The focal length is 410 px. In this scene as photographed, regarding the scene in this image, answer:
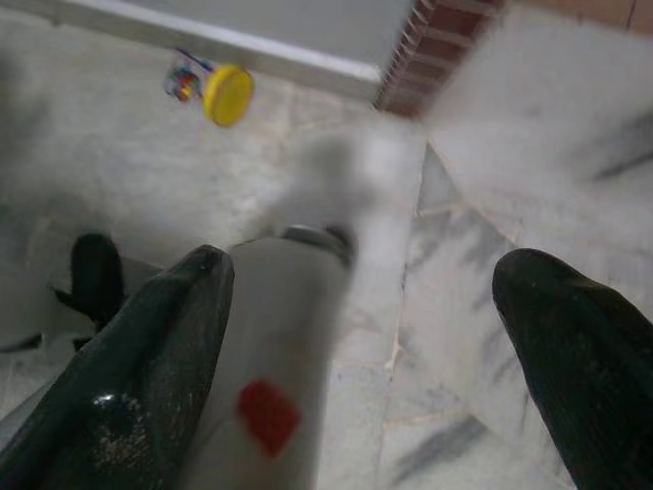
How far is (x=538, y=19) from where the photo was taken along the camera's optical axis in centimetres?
61.1

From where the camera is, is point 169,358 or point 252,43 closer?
point 169,358

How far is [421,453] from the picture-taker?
642 millimetres

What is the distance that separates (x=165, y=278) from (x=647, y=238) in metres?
0.76

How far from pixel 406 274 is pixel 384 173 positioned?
15.7 centimetres

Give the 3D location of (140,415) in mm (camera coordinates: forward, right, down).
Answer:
(58, -26, 24)

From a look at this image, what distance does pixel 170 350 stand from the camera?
0.07 m

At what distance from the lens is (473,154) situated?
24.70 inches

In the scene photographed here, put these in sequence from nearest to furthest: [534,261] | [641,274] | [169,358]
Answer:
[169,358], [534,261], [641,274]

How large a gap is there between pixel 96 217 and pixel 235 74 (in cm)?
30.2

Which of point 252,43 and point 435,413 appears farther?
point 435,413

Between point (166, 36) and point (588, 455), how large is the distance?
64.6 cm

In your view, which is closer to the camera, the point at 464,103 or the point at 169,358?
the point at 169,358

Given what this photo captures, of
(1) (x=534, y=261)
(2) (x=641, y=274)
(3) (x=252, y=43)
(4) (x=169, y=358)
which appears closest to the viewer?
(4) (x=169, y=358)

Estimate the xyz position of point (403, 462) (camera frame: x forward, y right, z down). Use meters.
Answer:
(0.642, 0.122, 0.342)

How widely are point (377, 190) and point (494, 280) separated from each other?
53.5 cm

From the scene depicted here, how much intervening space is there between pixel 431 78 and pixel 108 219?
0.50m

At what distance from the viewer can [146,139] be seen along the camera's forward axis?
0.62 metres

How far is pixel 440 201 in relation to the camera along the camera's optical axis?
63.1 cm

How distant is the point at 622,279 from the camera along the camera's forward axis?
24.89 inches

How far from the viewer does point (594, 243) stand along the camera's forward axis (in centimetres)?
63.0

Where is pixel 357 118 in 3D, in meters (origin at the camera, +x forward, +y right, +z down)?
(0.626, 0.049, -0.184)

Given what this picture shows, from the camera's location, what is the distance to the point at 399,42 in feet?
1.38
